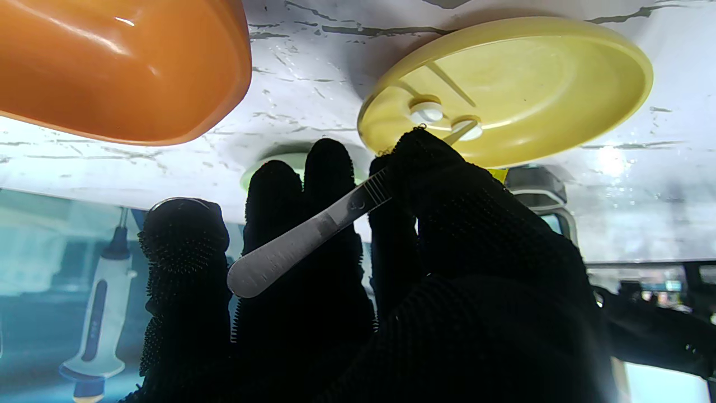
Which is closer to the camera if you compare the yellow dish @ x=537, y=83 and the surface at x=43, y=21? The surface at x=43, y=21 sits closer.
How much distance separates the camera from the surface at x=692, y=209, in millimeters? The depth is 276 mm.
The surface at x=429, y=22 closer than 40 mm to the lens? Nope.
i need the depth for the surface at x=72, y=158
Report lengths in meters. 0.238 m, roughly.
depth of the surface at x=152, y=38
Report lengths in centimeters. 9.4 cm or so.
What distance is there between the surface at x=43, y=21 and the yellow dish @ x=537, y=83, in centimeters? Approximately 17.0 cm.
